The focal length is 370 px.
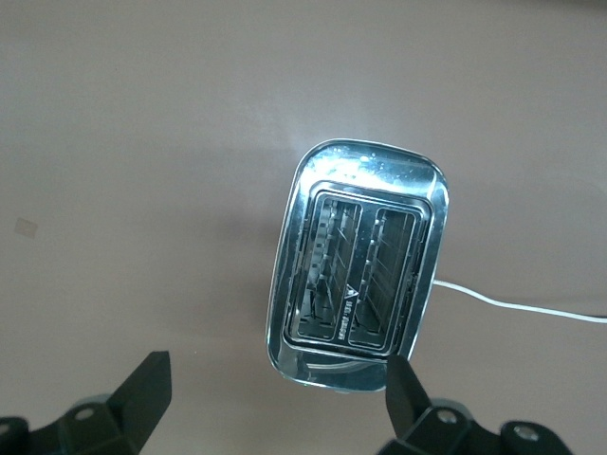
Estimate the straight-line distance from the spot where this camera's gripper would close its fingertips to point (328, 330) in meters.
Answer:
0.224

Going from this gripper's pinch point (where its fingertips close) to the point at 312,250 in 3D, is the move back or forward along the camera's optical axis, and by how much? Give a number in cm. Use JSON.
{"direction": "forward", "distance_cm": 19.2}

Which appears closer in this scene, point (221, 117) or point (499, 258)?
point (221, 117)

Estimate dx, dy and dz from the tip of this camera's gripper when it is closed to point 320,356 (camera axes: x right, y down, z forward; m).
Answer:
(0.025, 0.069, 0.205)

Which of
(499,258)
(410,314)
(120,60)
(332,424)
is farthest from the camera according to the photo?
(332,424)

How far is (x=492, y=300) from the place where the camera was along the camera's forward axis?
549 millimetres

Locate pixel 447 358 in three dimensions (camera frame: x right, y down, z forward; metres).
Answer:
(0.218, 0.200, 0.563)

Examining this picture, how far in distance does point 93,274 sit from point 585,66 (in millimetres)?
757

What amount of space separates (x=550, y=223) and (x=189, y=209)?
0.526 meters

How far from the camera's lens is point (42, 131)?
0.505 meters

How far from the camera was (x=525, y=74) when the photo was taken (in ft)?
1.652

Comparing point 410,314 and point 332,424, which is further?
point 332,424

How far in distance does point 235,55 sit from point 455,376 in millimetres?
574

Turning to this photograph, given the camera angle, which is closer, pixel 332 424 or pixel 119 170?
pixel 119 170

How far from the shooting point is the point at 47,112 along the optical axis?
0.501 meters

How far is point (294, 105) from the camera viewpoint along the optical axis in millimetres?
505

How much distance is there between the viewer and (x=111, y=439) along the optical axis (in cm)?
9.9

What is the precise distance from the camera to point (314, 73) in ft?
1.638

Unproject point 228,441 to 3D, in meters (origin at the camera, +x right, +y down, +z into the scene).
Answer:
(-0.124, 0.338, 0.580)

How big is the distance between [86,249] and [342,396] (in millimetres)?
444

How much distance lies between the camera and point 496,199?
52.8 centimetres

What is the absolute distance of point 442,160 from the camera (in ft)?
1.703

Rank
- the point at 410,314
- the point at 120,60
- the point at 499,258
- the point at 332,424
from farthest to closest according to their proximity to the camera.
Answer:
the point at 332,424 → the point at 499,258 → the point at 120,60 → the point at 410,314

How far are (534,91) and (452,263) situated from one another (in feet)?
0.873

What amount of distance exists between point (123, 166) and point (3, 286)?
25.6 cm

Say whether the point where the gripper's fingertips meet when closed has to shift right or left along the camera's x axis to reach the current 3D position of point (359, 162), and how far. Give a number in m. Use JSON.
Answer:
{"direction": "right", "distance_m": 0.060}

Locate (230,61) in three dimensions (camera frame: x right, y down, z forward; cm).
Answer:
(-10.2, -22.8, 49.5)
